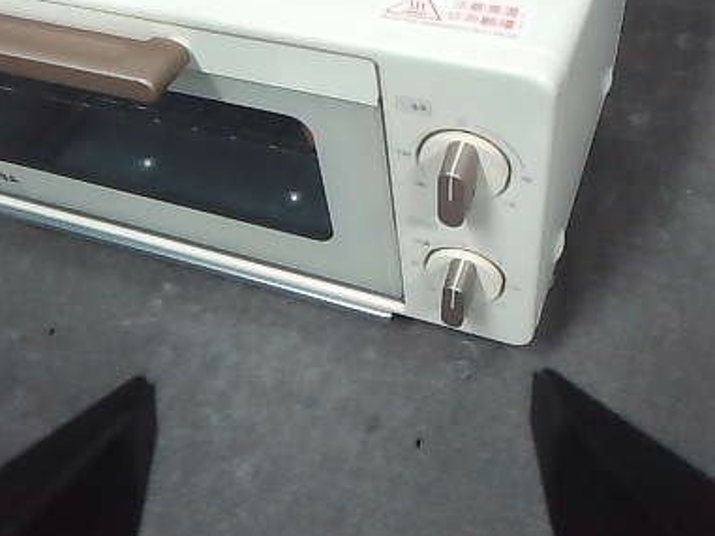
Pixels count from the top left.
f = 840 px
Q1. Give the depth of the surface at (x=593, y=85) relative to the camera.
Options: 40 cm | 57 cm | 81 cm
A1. 40 cm

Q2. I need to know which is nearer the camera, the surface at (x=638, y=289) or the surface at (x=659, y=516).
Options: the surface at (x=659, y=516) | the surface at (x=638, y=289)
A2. the surface at (x=659, y=516)

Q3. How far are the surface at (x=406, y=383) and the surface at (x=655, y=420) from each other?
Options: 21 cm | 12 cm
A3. 12 cm

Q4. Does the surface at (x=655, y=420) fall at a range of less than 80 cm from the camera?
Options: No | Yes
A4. Yes

